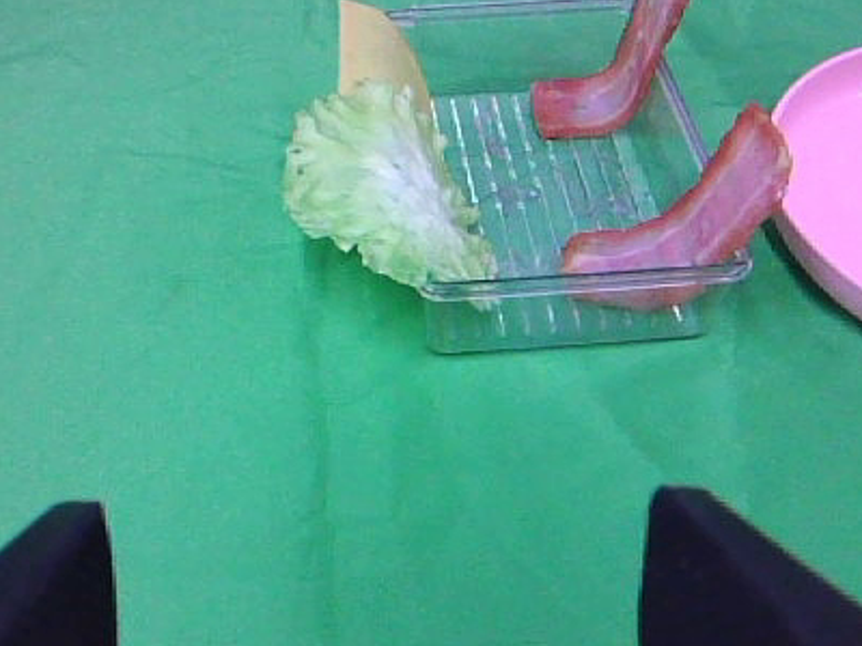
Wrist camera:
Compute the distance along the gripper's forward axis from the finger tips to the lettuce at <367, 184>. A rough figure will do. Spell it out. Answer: Thirty-two centimetres
